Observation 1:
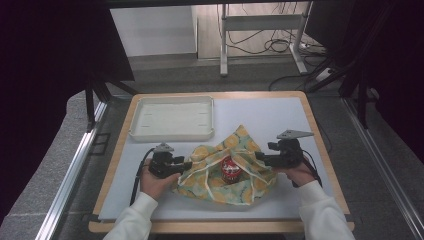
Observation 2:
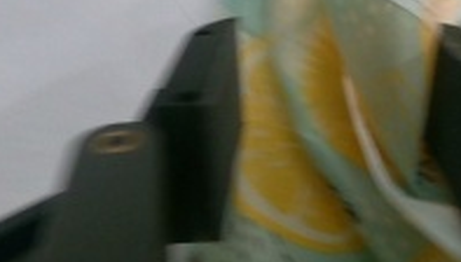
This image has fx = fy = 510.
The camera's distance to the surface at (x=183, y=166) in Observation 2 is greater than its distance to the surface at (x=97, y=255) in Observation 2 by 1 in.
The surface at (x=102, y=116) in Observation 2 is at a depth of 5 in.
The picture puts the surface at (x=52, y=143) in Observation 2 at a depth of 5 in.
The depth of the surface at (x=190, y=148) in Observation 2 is 3 in.
